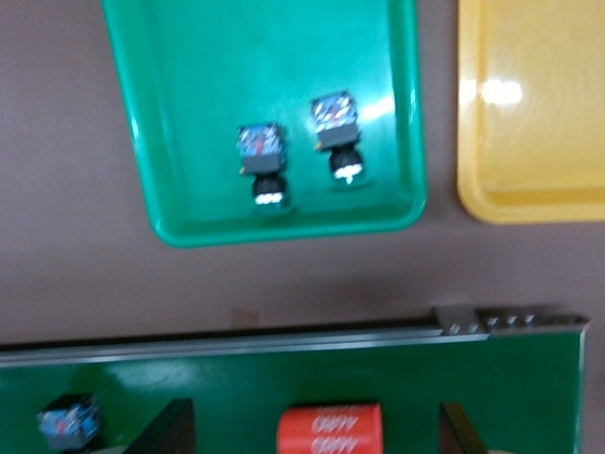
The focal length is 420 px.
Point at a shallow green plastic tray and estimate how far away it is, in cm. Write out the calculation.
Location: (209, 67)
Edges: (129, 124), (420, 107)
Size in pixels = sqrt((420 - 129)^2 + (124 - 107)^2) = 291 px
Physical size ≈ 24.9 cm
Depth = focal length * physical size / size in pixels = 420 * 24.9 / 291 = 35.9 cm
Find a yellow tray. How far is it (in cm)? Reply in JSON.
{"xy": [572, 135], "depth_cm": 35.2}
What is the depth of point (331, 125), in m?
0.342
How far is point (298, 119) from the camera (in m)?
0.370
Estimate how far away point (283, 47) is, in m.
0.355
